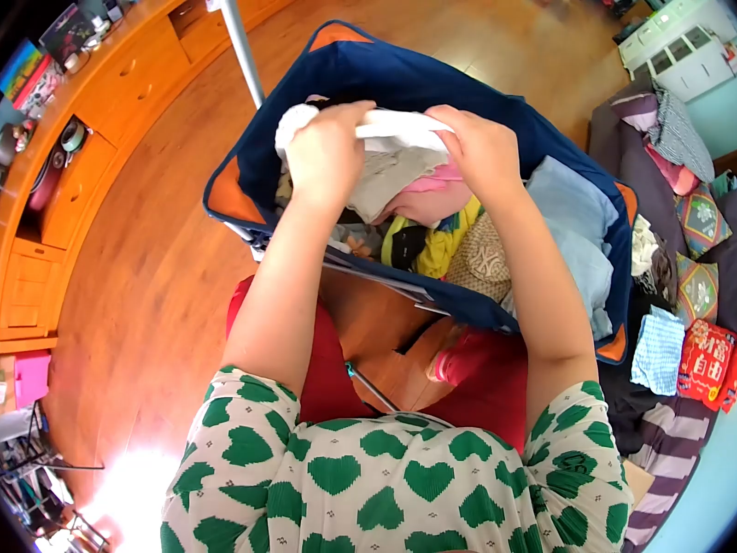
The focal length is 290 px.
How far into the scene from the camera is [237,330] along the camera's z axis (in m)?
0.30

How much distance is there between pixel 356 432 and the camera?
0.852ft

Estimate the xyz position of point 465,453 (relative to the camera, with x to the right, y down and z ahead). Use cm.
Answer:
(9.9, 18.4, 24.1)

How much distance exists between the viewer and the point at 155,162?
83.9cm

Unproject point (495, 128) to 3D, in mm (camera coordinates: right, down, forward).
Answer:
(138, -159, 257)

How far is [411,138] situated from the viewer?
1.109 ft

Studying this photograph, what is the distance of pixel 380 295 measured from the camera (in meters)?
0.94

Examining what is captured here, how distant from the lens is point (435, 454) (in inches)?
9.52

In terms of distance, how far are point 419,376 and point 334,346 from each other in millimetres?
565

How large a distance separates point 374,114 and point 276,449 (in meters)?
0.37

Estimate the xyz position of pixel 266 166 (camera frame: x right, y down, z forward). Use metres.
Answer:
(-0.168, -0.177, 0.418)

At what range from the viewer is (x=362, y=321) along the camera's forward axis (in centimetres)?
89.9

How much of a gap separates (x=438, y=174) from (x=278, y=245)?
397 mm

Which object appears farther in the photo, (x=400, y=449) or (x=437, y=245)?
(x=437, y=245)

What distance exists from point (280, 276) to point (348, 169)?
0.444 feet

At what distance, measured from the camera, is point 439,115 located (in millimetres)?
275

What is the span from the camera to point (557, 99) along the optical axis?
1194 millimetres

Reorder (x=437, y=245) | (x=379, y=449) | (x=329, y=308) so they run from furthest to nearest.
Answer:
1. (x=329, y=308)
2. (x=437, y=245)
3. (x=379, y=449)

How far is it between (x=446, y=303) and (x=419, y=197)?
0.733 feet

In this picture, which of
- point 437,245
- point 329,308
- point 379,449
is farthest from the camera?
point 329,308

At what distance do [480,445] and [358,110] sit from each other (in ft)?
1.30

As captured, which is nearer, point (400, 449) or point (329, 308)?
point (400, 449)

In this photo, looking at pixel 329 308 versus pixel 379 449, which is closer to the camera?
pixel 379 449
